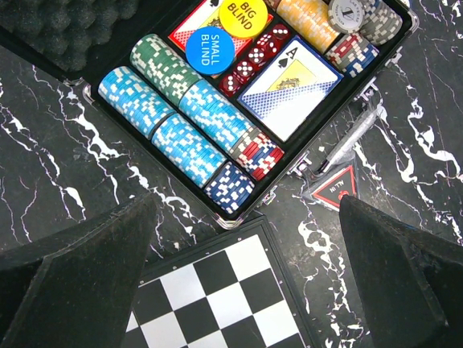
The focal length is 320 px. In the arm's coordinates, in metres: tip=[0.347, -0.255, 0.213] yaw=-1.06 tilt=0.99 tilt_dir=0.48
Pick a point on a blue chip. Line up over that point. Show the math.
Blue chip: at (210, 47)
Where the gripper would land: (241, 200)
Offset right in the image ≈ -0.034 m
Offset up in the image ≈ 0.153 m
Image right, in the arm's axes = (cos(yaw), sin(yaw)) = (cos(-1.06), sin(-1.06)) = (0.489, -0.872)
Image up, in the arm's axes = (-sin(yaw), cos(yaw)) = (0.872, 0.489)
Move = offset right × image right + offset up × image up = -0.034 × (0.489, -0.872) + 0.153 × (0.872, 0.489) = (0.117, 0.104) m
New position = tip + move = (0.347, -0.255) + (0.117, 0.104) = (0.464, -0.151) m
Distance to move = √(0.117² + 0.104²) = 0.157 m
Already lined up (within 0.02 m)? 0.157 ≥ 0.02, so no
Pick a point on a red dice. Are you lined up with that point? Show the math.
Red dice: at (245, 68)
Where the gripper would land: (241, 200)
Offset right in the image ≈ 0.003 m
Offset up in the image ≈ 0.135 m
Image right, in the arm's axes = (cos(yaw), sin(yaw)) = (cos(-1.06), sin(-1.06)) = (0.489, -0.872)
Image up, in the arm's axes = (-sin(yaw), cos(yaw)) = (0.872, 0.489)
Move = offset right × image right + offset up × image up = 0.003 × (0.489, -0.872) + 0.135 × (0.872, 0.489) = (0.119, 0.063) m
New position = tip + move = (0.347, -0.255) + (0.119, 0.063) = (0.466, -0.192) m
Distance to move = √(0.119² + 0.063²) = 0.135 m
Lined up (within 0.02 m)? 0.135 ≥ 0.02, so no
